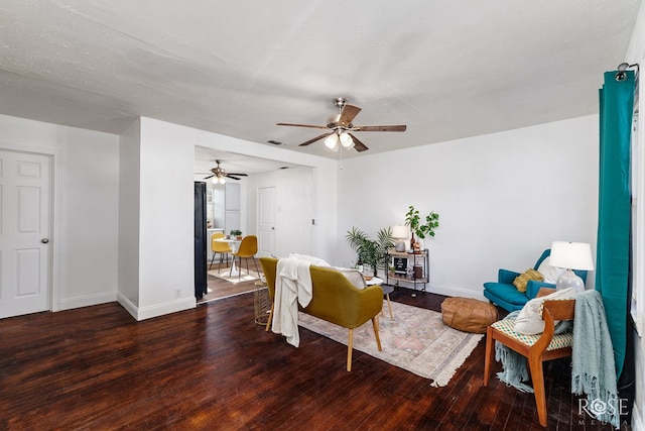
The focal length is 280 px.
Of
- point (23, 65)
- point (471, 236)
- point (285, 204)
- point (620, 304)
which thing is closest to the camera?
point (620, 304)

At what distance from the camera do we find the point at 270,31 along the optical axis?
1.84 meters

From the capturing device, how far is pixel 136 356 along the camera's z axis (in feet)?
8.57

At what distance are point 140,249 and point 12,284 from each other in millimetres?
1751

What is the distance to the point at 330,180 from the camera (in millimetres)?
6074

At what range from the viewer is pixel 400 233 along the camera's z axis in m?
4.62

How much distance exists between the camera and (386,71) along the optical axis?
91.5 inches

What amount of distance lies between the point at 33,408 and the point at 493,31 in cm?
401

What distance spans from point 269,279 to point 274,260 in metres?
0.27

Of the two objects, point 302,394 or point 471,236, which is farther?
point 471,236

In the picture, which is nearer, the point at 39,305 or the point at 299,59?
the point at 299,59

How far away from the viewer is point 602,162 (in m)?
2.00

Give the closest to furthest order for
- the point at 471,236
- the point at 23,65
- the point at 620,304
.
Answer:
the point at 620,304, the point at 23,65, the point at 471,236

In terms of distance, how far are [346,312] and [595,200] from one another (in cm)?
336

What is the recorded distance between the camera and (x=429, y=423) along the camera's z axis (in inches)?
71.2

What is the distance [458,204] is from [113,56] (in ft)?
14.9

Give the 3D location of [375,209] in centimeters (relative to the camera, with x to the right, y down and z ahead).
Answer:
(103, -12, 545)

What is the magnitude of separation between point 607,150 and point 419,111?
1779 mm

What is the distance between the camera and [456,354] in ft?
8.70

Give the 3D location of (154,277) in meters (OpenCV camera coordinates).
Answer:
(-2.13, 0.78, 3.55)

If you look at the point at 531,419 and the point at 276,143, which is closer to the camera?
the point at 531,419

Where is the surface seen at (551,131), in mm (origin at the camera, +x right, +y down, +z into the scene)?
(2966, -1082, 3623)

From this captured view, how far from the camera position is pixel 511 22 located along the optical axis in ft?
5.72
